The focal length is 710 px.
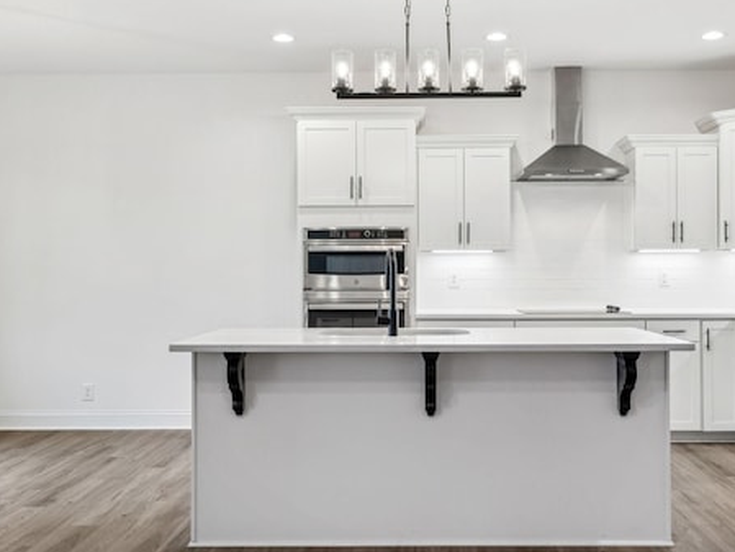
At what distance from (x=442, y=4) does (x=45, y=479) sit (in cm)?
374

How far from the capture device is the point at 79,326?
232 inches

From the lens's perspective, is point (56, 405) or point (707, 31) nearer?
point (707, 31)

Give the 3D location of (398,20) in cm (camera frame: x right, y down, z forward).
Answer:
(20, -164, 454)

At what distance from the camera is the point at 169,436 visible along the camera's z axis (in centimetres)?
554

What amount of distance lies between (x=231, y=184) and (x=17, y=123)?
5.93ft

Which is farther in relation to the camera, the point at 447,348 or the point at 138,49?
the point at 138,49

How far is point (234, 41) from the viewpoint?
501 centimetres

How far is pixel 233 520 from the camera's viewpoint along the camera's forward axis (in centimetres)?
328

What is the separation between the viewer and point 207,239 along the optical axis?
582cm

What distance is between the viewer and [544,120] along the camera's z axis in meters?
5.65

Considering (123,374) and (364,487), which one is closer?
(364,487)

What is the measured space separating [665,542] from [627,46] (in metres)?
3.44

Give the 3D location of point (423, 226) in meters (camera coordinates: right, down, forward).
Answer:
(0.42, -0.37, 5.35)

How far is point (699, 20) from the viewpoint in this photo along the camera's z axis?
4.41 metres

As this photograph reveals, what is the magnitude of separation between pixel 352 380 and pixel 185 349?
75cm

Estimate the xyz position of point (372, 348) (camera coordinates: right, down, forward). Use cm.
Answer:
(2, 30, 300)

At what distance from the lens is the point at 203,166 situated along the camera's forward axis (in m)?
5.83

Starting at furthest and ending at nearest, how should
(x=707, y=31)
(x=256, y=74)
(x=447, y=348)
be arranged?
(x=256, y=74)
(x=707, y=31)
(x=447, y=348)

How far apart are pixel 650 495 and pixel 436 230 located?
8.86 ft

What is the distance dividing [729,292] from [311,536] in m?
4.02

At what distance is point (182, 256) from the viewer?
583cm

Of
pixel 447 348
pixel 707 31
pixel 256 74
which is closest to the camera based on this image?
pixel 447 348
